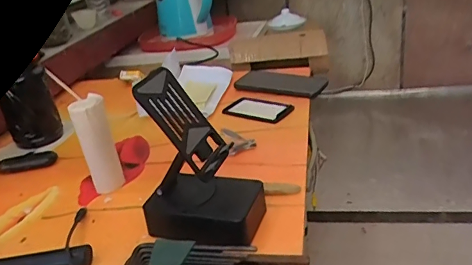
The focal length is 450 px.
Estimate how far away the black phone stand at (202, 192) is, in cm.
47.9
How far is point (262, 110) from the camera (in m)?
0.771
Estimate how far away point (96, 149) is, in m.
0.569
